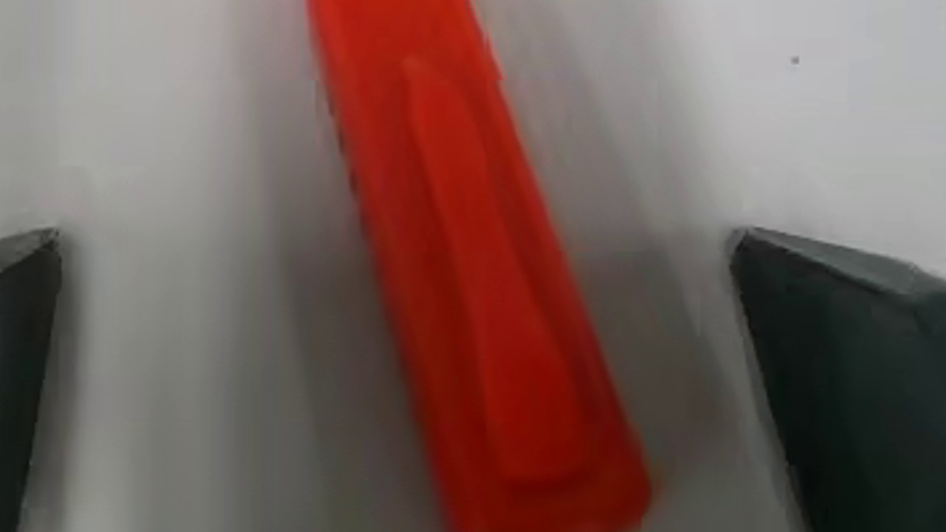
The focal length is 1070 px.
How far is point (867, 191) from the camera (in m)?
0.10
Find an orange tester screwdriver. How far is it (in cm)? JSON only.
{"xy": [533, 442], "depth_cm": 8.5}
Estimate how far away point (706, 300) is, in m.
0.10
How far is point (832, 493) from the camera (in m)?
0.08
